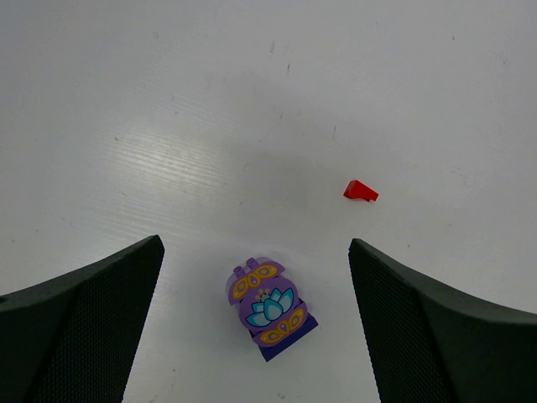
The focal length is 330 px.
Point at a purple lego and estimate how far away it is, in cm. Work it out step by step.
Position in the image: (277, 318)
Edges: (244, 266), (293, 342)
Span in pixels = sqrt((293 - 244)^2 + (342 - 266)^2) = 90 px
Physical span ≈ 9.1 cm
Distance = focal length * physical span / span in pixels = 330 * 9.1 / 90 = 33.4 cm
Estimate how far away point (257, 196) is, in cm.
35.4
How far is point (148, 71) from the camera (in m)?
0.33
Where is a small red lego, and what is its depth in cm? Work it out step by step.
Position in the image: (357, 191)
Edges: (347, 186), (374, 200)
Span in pixels = sqrt((374 - 347)^2 + (200 - 186)^2) = 30 px
Physical span ≈ 3.5 cm
Distance = focal length * physical span / span in pixels = 330 * 3.5 / 30 = 38.5 cm
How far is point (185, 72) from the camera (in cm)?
34.1
